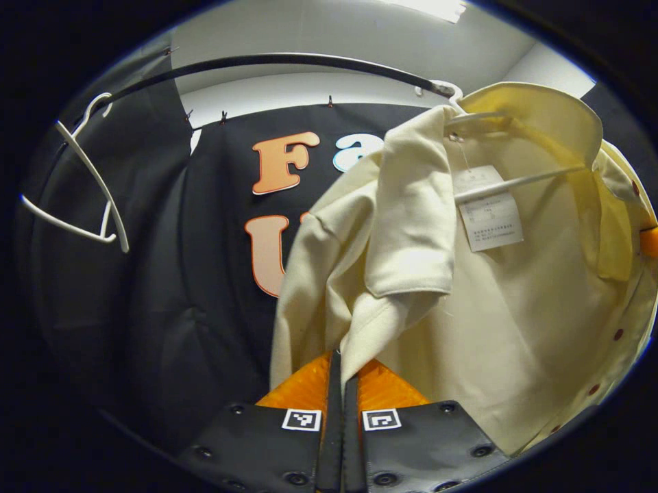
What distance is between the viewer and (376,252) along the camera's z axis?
0.425 feet

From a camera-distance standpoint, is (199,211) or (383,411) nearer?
(383,411)

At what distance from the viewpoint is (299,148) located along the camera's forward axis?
2.688 ft

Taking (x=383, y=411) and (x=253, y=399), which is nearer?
(x=383, y=411)

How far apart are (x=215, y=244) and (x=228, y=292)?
20.8 centimetres

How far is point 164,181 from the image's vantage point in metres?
0.657

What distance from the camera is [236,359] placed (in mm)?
648

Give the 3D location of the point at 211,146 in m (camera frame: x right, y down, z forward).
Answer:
(-0.589, -0.560, 0.867)

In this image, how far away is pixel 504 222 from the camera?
0.147 metres

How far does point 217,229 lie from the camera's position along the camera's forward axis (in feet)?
2.520

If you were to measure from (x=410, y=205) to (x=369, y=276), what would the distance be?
0.185 feet

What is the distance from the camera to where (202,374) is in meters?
0.523

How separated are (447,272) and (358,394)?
0.087 m

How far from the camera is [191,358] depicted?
1.741ft

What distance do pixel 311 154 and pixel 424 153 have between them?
778 mm

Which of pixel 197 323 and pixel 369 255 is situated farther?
pixel 197 323

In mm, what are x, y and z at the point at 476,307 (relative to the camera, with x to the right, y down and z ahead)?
(117, 55, 140)

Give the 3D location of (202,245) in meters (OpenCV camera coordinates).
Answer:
(-0.478, -0.006, 0.731)

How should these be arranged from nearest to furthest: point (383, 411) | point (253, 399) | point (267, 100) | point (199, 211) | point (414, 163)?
point (383, 411) < point (414, 163) < point (253, 399) < point (199, 211) < point (267, 100)

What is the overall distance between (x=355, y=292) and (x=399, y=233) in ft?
0.175

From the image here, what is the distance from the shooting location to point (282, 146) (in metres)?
0.828

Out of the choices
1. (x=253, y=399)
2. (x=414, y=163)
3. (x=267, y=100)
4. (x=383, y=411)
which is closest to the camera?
(x=383, y=411)

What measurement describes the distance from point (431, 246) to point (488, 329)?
0.103m
